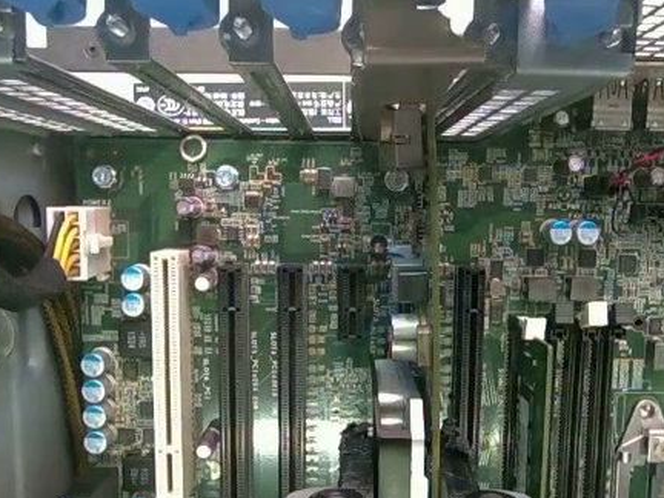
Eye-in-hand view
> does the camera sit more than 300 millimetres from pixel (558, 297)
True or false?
false
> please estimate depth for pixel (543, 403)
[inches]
7.2 inches
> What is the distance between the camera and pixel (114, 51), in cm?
10.3 centimetres
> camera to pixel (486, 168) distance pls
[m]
0.208 metres
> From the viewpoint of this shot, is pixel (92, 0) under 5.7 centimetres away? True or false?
false
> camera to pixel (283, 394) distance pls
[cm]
21.5 centimetres
